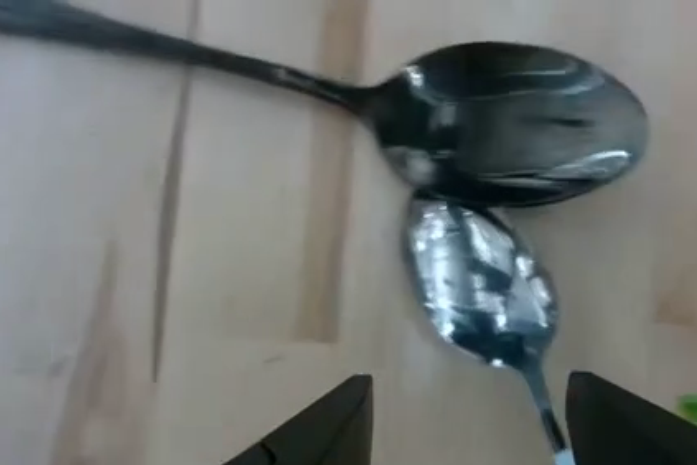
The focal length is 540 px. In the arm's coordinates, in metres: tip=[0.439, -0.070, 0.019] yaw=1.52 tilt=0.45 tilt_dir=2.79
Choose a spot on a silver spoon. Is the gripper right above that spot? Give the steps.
Silver spoon: pixel (509, 126)
Going straight down, the gripper lands at: (446, 383)
Offset right in the picture ≈ 0.011 m
Offset up in the picture ≈ 0.060 m
Picture right, in the arm's axes = (cos(yaw), sin(yaw)) = (cos(1.52), sin(1.52)) = (0.051, 0.999)
Picture up, in the arm's axes = (-sin(yaw), cos(yaw)) = (-0.999, 0.051)
Move = offset right × picture right + offset up × picture up = 0.011 × (0.051, 0.999) + 0.060 × (-0.999, 0.051) = (-0.059, 0.014) m
Target = tip + move = (0.439, -0.070) + (-0.059, 0.014) = (0.380, -0.056) m
Length of the move = √((-0.059)² + 0.014²) = 0.061 m
Lined up (within 0.02 m)? 0.061 ≥ 0.02, so no
